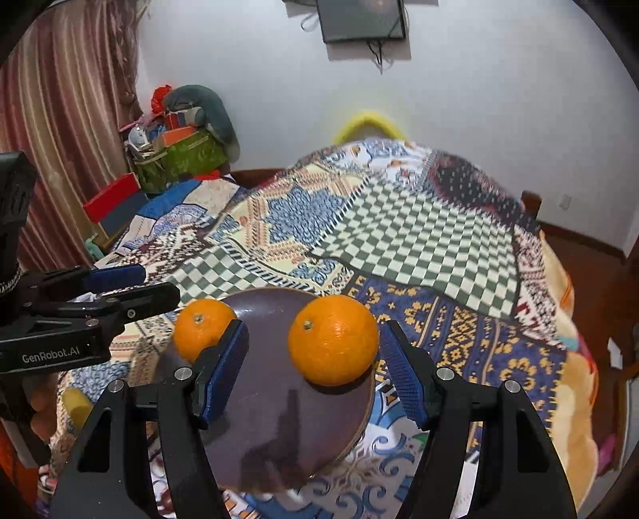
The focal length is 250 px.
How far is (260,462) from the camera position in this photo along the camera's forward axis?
0.434 ft

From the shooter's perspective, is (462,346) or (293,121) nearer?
(462,346)

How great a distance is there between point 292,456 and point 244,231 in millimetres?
288

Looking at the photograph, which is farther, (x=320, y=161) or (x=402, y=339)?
(x=320, y=161)

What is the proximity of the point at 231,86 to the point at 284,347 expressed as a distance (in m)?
1.591

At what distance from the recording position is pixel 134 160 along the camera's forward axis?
4.359ft

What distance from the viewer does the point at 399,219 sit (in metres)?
0.334

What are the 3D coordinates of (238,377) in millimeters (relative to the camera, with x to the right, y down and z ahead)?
(-64, 97, 193)

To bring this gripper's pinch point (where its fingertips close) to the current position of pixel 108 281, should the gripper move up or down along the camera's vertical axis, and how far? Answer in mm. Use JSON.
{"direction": "up", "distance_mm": 24}

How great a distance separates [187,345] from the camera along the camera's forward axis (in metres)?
0.183

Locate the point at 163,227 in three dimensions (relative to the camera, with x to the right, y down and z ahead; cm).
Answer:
(-53.5, -13.8, 77.1)

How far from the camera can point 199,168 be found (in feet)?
4.463

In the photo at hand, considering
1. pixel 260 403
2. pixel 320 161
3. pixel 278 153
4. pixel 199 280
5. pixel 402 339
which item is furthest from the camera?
pixel 278 153

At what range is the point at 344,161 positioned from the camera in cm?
43.6

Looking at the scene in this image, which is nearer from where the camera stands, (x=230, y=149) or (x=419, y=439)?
(x=419, y=439)

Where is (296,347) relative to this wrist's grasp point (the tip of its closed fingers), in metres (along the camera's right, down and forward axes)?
(-0.012, 0.020, 0.036)

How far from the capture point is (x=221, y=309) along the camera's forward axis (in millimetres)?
201

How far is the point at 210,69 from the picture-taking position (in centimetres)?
110.6

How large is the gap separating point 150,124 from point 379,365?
76.94 inches

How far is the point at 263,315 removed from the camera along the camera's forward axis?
0.759ft

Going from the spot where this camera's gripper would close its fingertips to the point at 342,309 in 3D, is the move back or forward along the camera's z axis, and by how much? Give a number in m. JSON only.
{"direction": "forward", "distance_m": 0.035}

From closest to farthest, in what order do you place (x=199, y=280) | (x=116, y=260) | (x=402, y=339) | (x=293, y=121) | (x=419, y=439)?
1. (x=402, y=339)
2. (x=419, y=439)
3. (x=199, y=280)
4. (x=116, y=260)
5. (x=293, y=121)

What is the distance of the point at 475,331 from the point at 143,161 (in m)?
1.791

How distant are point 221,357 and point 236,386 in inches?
5.10

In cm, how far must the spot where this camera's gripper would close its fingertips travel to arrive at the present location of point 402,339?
5.2

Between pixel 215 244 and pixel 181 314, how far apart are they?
0.175m

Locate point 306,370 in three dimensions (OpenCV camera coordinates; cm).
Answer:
(-0.4, 7.2, 15.9)
